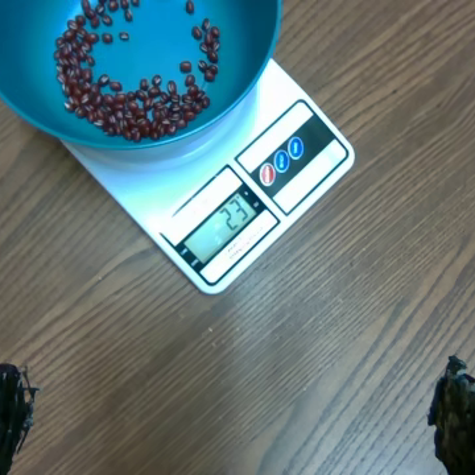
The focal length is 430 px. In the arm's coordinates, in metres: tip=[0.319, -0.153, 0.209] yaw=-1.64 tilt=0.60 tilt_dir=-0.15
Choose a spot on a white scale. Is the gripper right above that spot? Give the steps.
White scale: at (214, 190)
Where the gripper would land: (215, 326)
Offset right in the image ≈ -0.004 m
Offset up in the image ≈ 0.094 m
Image right, in the arm's axes = (cos(yaw), sin(yaw)) = (cos(-1.64), sin(-1.64)) = (-0.069, -0.998)
Image up, in the arm's axes = (-sin(yaw), cos(yaw)) = (0.998, -0.069)
Move = offset right × image right + offset up × image up = -0.004 × (-0.069, -0.998) + 0.094 × (0.998, -0.069) = (0.094, -0.002) m
New position = tip + move = (0.319, -0.153) + (0.094, -0.002) = (0.413, -0.155) m
Length of the move = √(0.094² + (-0.002)²) = 0.094 m
Lined up (within 0.02 m)? 0.094 ≥ 0.02, so no
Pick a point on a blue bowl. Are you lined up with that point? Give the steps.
Blue bowl: at (15, 28)
Where the gripper would land: (215, 326)
Offset right in the image ≈ -0.125 m
Offset up in the image ≈ 0.178 m
Image right, in the arm's axes = (cos(yaw), sin(yaw)) = (cos(-1.64), sin(-1.64)) = (-0.069, -0.998)
Image up, in the arm's axes = (-sin(yaw), cos(yaw)) = (0.998, -0.069)
Move = offset right × image right + offset up × image up = -0.125 × (-0.069, -0.998) + 0.178 × (0.998, -0.069) = (0.186, 0.112) m
New position = tip + move = (0.319, -0.153) + (0.186, 0.112) = (0.505, -0.041) m
Length of the move = √(0.186² + 0.112²) = 0.217 m
Lined up (within 0.02 m)? 0.217 ≥ 0.02, so no
